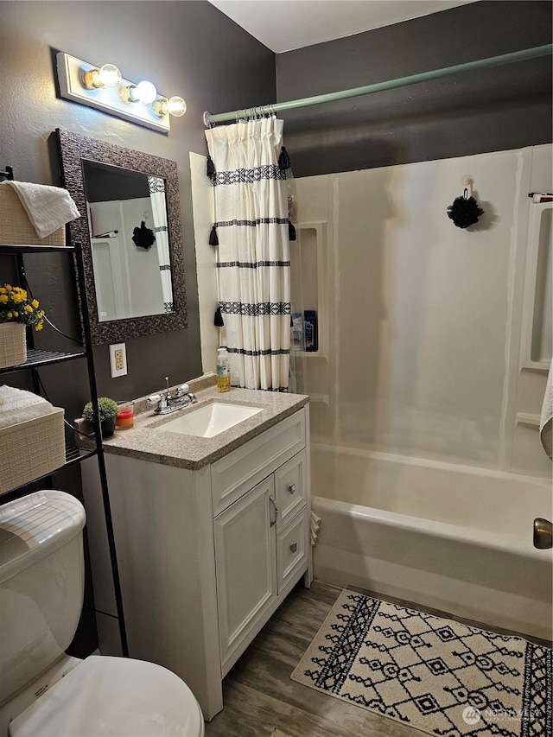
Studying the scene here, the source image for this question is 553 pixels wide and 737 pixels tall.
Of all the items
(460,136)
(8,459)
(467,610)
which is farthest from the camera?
(460,136)

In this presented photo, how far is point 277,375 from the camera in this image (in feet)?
7.31

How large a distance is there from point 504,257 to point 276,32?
63.1 inches

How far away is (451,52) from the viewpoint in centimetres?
229

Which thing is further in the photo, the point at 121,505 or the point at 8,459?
the point at 121,505

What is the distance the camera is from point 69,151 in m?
1.53

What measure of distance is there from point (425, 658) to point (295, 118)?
267cm

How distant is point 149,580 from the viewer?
159 cm

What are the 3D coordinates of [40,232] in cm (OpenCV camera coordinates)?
(-60, -34, 121)

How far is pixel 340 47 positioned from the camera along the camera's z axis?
98.7 inches

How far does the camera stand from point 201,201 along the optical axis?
2.17 m

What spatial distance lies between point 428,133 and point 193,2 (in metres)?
1.24

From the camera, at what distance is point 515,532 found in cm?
238

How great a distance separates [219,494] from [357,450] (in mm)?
1520

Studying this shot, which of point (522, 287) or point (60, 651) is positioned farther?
point (522, 287)

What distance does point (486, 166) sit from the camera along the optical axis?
229cm

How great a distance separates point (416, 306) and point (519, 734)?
185 centimetres

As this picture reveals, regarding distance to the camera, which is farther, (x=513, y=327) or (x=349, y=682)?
(x=513, y=327)

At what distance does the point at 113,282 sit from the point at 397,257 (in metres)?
1.54

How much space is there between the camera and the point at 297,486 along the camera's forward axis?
203cm

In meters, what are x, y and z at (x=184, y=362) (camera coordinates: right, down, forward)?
(-0.41, -0.03, 2.14)

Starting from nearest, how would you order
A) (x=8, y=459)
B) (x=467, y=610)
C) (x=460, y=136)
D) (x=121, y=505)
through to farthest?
(x=8, y=459) < (x=121, y=505) < (x=467, y=610) < (x=460, y=136)

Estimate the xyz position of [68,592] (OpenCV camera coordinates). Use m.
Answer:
(-0.56, 0.61, 1.29)
